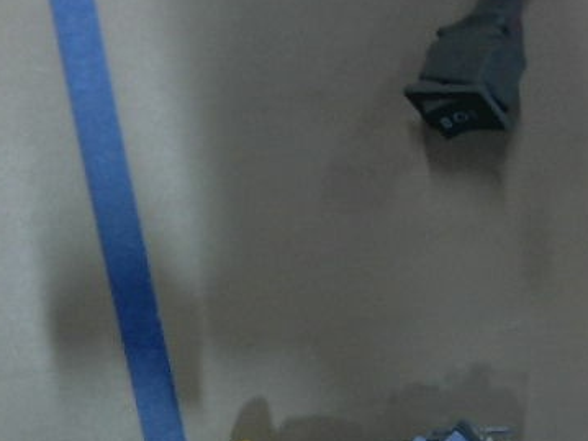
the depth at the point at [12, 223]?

7.2 inches

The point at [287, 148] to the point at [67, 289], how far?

2.5 inches

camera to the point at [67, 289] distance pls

7.4 inches

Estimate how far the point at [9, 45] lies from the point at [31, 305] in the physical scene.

2.4 inches

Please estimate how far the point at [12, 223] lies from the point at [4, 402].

1.7 inches

